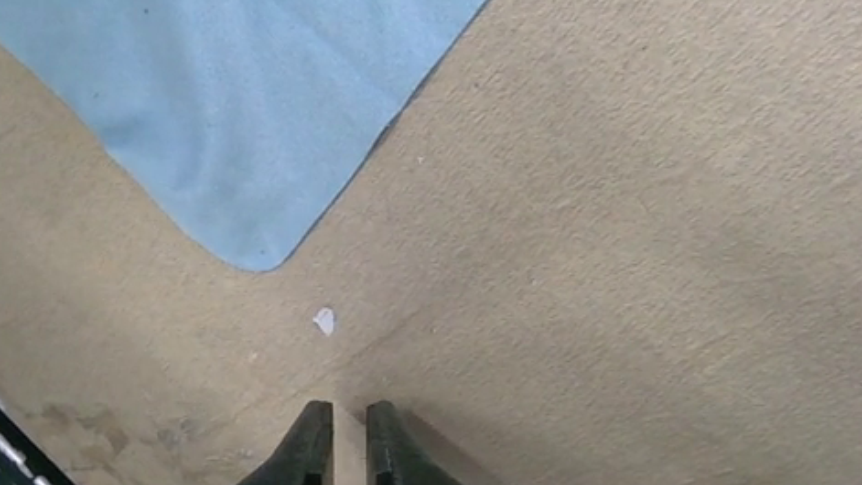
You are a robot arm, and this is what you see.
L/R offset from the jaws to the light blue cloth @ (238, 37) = 2.2 centimetres left.
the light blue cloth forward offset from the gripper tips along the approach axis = 5.4 centimetres.
